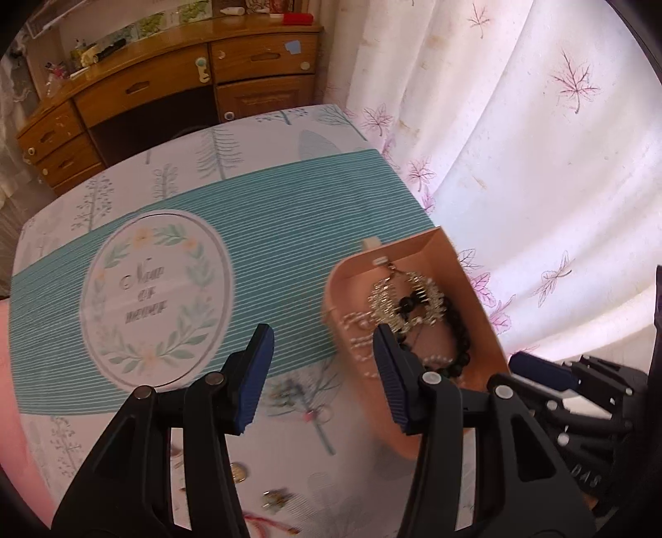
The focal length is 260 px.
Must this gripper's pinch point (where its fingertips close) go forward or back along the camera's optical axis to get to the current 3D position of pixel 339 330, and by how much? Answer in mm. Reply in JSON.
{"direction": "forward", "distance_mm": 49}

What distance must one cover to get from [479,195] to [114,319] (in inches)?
18.86

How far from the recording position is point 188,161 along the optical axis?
0.983 feet

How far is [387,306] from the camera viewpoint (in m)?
0.218

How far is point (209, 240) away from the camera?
0.249 meters

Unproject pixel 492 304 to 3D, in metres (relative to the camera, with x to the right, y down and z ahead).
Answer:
(0.317, 0.083, 0.400)

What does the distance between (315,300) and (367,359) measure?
0.239 feet

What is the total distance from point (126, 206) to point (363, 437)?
380mm

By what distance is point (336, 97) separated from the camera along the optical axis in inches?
24.42

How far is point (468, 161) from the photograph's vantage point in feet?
0.970

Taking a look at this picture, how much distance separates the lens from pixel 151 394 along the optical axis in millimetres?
61

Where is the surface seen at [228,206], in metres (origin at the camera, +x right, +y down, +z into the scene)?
(-0.110, -0.062, 0.271)

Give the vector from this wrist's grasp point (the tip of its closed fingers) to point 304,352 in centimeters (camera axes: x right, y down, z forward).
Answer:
(-1.8, 4.6, 8.1)

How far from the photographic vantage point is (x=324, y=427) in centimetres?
18.3

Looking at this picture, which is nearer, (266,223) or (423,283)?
(423,283)

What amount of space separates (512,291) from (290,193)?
1.275 feet

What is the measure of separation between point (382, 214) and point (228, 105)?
2.427ft

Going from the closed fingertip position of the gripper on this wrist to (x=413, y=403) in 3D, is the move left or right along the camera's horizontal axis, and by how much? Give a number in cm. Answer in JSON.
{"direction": "right", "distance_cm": 2.7}

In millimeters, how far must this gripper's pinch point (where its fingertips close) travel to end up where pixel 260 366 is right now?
45

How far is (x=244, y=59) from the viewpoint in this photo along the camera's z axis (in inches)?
22.46

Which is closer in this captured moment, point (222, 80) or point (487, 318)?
point (487, 318)

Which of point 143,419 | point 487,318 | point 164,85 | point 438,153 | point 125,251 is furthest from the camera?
point 164,85

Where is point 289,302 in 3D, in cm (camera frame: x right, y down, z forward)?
(-3.3, 3.8, 23.1)

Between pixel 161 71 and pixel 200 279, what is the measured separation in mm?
742

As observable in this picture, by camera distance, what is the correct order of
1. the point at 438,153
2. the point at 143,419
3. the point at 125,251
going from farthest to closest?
1. the point at 438,153
2. the point at 125,251
3. the point at 143,419

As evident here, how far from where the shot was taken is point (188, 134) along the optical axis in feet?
1.068

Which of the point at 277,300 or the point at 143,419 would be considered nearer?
the point at 143,419
